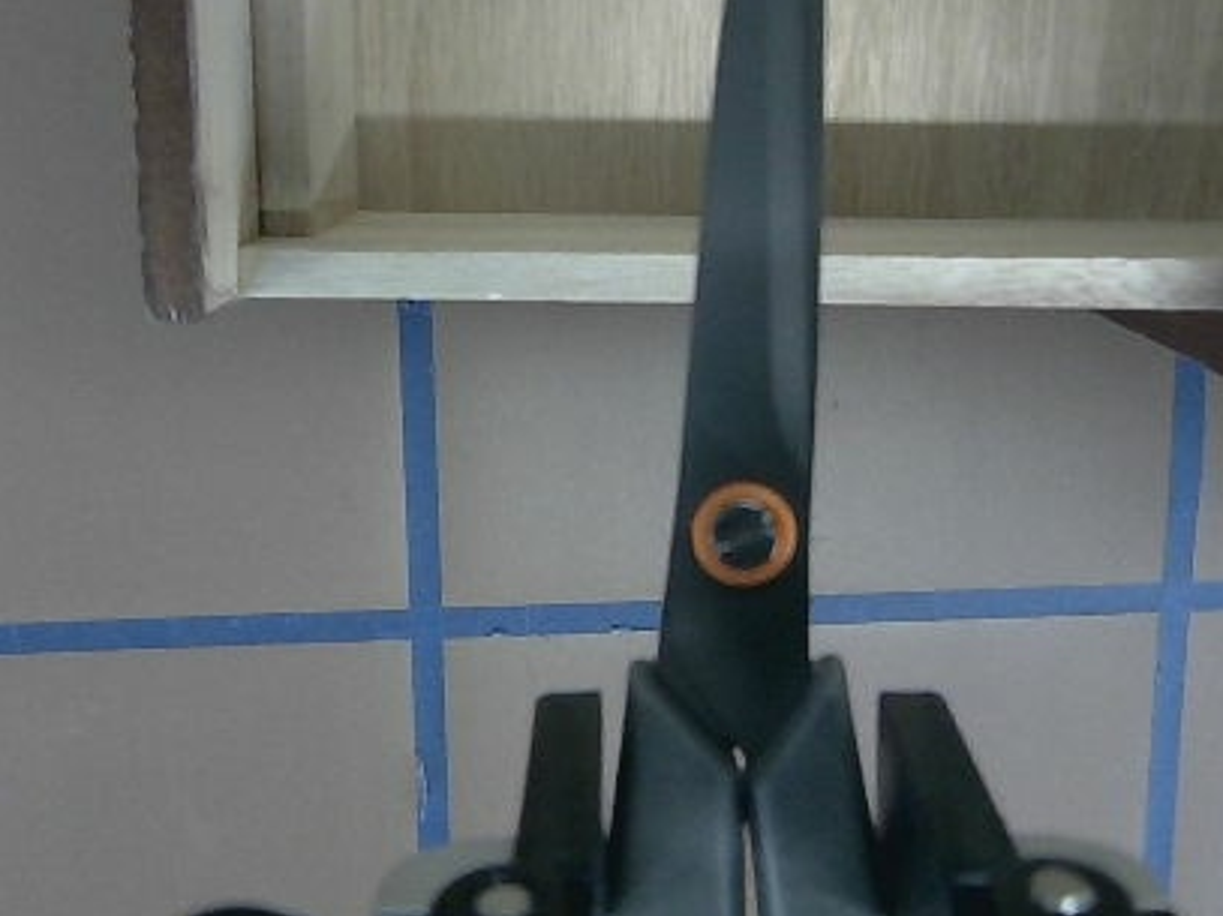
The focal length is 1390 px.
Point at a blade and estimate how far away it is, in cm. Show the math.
Location: (731, 659)
Edges: (702, 232), (819, 235)
Apparent size = √((819 − 702)² + (235 − 232)²) = 117 px
Physical size ≈ 1.2 cm
Depth = focal length × physical size / apparent size = 1390 × 1.2 / 117 = 14.3 cm
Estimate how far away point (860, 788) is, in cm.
13.6
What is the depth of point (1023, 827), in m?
0.457
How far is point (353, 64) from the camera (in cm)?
28.4
